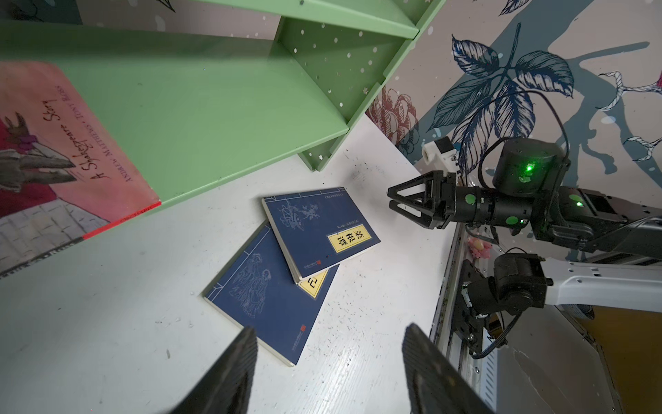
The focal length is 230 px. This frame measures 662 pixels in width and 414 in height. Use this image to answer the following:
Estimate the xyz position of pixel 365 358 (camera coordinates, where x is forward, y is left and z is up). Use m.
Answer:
(0.333, -0.052, -0.209)

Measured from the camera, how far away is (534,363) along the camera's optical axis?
0.52 m

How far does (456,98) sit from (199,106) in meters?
0.63

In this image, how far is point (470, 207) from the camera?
360 millimetres

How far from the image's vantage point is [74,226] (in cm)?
14.3

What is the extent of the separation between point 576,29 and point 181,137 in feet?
2.35

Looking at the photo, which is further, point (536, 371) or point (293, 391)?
point (536, 371)

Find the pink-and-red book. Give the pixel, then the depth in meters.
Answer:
(54, 143), 0.157 meters

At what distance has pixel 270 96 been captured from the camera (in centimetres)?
31.7

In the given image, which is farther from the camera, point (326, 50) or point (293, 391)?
point (326, 50)

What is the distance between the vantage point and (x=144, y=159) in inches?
7.41

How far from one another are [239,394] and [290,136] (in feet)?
0.85

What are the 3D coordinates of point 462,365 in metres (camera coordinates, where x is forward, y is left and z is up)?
(0.417, -0.239, -0.275)

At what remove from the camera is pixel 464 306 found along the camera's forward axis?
0.48 meters

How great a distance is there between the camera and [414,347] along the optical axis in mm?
84

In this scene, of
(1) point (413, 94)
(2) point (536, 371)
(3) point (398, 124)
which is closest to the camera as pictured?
(2) point (536, 371)

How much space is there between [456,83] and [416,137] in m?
0.17

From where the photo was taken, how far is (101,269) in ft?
0.79
